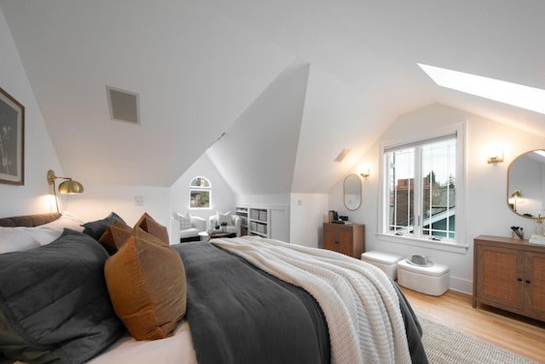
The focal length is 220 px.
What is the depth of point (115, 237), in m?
1.385
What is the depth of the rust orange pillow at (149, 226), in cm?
187.1
